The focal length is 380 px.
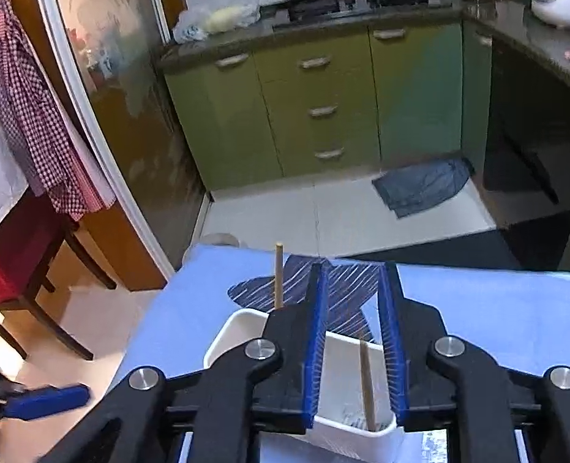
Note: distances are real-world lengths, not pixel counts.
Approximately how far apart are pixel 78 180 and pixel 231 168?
0.823 meters

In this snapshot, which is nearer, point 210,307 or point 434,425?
point 434,425

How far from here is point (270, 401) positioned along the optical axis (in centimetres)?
7.3

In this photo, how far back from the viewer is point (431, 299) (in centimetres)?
43.9

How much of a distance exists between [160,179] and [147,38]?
1.976ft

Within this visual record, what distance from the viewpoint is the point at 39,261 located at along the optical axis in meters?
1.222

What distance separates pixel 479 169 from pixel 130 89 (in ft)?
4.876

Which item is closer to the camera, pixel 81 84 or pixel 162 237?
pixel 81 84

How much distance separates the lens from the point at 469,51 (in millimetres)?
1252

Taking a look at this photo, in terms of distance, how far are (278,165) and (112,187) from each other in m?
0.853

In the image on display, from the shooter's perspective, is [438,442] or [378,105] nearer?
[438,442]

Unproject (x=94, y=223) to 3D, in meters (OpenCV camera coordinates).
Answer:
(-0.730, -0.010, 1.311)

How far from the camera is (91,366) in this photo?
135.7cm

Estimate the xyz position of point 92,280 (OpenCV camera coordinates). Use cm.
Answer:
(-98.2, 26.7, 173.3)

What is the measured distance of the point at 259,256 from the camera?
568 mm

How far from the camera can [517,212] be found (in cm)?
117.7

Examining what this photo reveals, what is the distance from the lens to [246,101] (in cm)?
154.2
